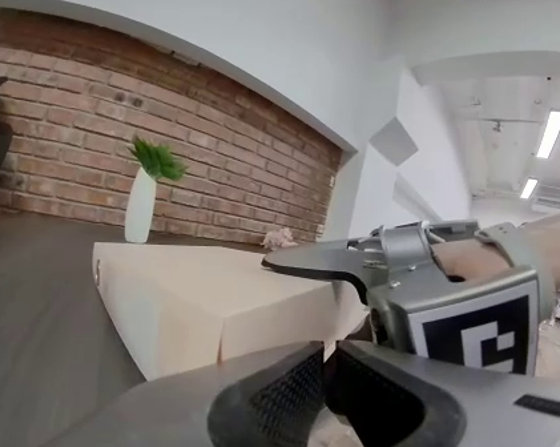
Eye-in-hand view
What is the depth separation between point (170,85) and point (480,117), the farther of the two? Roughly 106 cm.
If you measured from the camera, would point (482,297) or point (507,154) be closer? Point (482,297) is nearer the lens.
what's the real distance point (480,117) to point (401,221) Looks like 212 cm.
What's the distance from my viewpoint to point (436,121)? 177 cm.
Who's closer to the camera, point (474,178) or point (401,221)? point (401,221)
Point (482,297) is how far from point (436,121)? They're about 272 cm apart.
